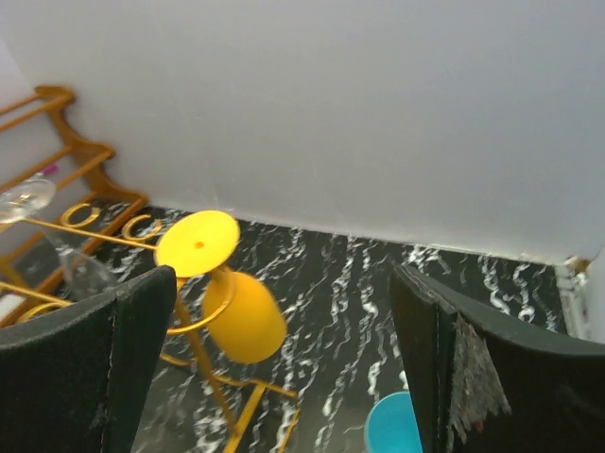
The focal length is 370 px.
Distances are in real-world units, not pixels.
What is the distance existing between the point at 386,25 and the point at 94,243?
73.1cm

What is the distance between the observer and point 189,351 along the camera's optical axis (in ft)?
2.027

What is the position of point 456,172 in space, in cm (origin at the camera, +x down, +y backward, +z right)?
(-10.2, -65.3, 27.0)

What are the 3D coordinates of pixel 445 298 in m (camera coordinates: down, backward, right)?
(0.019, -0.103, 0.040)

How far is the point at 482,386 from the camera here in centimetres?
7.9

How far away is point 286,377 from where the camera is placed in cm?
57.0

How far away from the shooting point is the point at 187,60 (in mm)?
676

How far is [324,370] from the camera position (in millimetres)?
573

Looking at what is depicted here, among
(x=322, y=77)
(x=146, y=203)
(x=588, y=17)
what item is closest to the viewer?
(x=588, y=17)

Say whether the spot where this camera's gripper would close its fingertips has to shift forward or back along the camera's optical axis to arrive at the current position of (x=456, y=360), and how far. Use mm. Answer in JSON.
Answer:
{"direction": "back", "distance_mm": 58}

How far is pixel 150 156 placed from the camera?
85.9cm

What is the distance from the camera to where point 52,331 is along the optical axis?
7.7 centimetres

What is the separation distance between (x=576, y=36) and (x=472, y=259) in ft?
1.267

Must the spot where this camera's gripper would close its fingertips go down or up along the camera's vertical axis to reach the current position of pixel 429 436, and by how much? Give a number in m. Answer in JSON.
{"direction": "down", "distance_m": 0.044}

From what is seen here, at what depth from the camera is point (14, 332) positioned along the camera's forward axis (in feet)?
0.256

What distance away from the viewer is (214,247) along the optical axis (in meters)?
0.313

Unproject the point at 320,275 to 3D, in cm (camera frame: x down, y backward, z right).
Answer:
(8.6, -71.4, 3.4)

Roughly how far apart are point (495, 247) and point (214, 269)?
0.608 m

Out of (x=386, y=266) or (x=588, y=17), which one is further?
(x=386, y=266)

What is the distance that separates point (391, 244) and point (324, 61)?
1.217 ft

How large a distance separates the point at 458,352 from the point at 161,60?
2.483ft

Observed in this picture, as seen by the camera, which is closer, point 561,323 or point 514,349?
point 514,349

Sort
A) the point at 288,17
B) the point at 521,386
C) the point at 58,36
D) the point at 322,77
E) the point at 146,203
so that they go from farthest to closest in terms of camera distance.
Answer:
the point at 146,203, the point at 58,36, the point at 322,77, the point at 288,17, the point at 521,386

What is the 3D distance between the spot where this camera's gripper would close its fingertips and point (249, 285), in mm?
234

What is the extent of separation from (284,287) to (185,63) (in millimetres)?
452

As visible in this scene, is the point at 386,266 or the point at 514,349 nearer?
the point at 514,349

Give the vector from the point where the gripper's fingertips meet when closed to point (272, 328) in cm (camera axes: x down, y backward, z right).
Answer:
(8.8, -24.4, -2.4)
